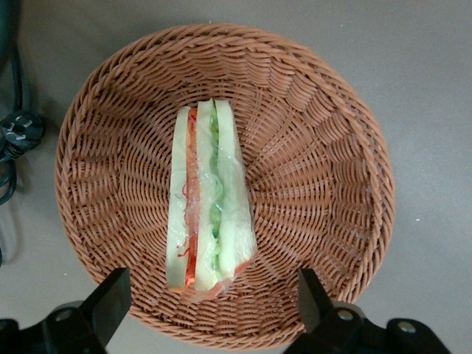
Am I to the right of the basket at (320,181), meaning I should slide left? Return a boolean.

false

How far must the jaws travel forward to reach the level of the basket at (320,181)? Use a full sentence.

In the pointing direction, the distance still to close between the jaws and the basket at (320,181) is 0.105 metres.

